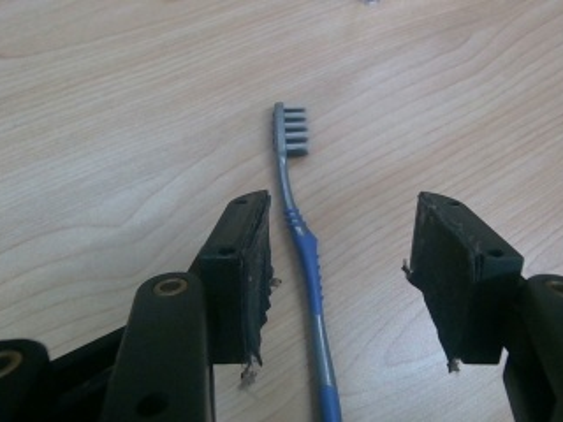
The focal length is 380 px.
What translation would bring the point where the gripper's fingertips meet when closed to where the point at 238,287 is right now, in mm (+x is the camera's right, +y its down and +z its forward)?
(-26, 8, -35)

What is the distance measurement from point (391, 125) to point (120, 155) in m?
0.140

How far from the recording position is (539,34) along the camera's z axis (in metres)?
0.219

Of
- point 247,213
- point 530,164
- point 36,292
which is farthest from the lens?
point 530,164

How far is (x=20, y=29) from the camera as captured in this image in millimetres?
207

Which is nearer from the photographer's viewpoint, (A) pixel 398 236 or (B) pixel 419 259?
(B) pixel 419 259

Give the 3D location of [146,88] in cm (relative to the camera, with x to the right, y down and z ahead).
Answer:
(-6.9, -6.3, 20.3)

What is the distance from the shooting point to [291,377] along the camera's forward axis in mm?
174

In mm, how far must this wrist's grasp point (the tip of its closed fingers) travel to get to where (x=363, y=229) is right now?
81

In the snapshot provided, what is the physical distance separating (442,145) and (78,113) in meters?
0.190

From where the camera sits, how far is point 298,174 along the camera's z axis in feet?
0.641

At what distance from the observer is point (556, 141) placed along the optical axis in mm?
205

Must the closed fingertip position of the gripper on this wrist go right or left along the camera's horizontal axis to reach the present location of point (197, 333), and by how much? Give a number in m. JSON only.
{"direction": "left", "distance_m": 0.031}

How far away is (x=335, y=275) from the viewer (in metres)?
0.185

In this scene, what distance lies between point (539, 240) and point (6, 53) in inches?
11.54

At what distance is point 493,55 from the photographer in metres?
0.215

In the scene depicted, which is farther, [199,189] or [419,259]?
[199,189]

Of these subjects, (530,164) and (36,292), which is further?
(530,164)

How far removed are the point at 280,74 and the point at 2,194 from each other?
0.148 meters

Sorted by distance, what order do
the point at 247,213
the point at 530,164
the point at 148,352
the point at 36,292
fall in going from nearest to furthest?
1. the point at 148,352
2. the point at 247,213
3. the point at 36,292
4. the point at 530,164

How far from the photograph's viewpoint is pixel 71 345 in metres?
0.175

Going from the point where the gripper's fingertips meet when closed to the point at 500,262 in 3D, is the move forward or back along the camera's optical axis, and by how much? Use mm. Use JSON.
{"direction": "back", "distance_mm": 42}

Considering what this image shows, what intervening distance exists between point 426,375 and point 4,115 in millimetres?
242

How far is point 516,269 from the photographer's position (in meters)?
0.070

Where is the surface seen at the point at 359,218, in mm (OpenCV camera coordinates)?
(40, 4, 191)

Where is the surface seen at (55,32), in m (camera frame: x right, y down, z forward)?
(-0.118, -0.094, 0.207)

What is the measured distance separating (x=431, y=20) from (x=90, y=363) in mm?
237
